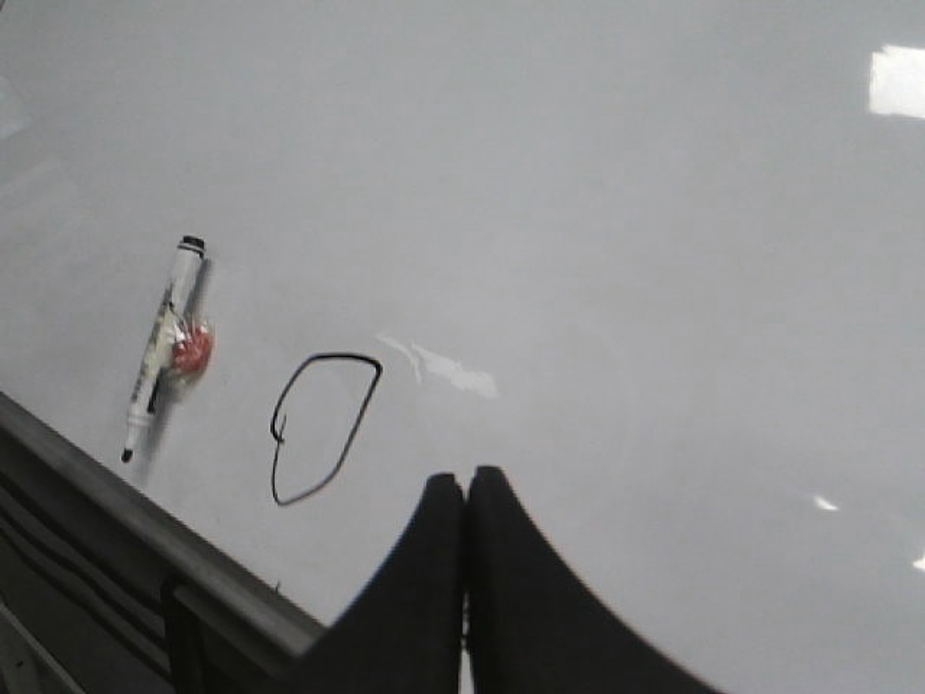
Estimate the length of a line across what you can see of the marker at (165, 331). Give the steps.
True size ≈ 13.5 cm
Endpoints: (124, 462), (195, 237)
Size in pixels = √((195 - 124)² + (462 - 237)²) = 236 px
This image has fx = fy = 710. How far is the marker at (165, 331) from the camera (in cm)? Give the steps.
Depth = focal length · true size / size in pixels = 710 · 13.5 / 236 = 40.6 cm
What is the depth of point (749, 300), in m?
0.281
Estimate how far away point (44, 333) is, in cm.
51.2
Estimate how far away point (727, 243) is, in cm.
29.1
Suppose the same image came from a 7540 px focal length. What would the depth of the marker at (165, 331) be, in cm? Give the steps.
Depth = focal length · true size / size in pixels = 7540 · 13.5 / 236 = 431.3 cm
